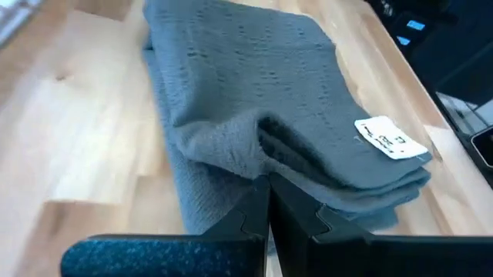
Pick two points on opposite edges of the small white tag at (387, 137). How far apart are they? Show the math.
Actual span: about 5.0 cm
Endpoints: (365, 119), (411, 156)
Apparent span = sqrt((411 - 365)^2 + (156 - 119)^2) = 59 px
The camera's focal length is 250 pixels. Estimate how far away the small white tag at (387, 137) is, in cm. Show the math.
Depth = focal length * actual span / apparent span = 250 * 5.0 / 59 = 21.2 cm
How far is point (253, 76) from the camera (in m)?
0.225
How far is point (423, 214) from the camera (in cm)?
22.1
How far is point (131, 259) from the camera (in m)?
0.034
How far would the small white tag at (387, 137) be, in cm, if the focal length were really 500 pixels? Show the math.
Depth = focal length * actual span / apparent span = 500 * 5.0 / 59 = 42.4 cm
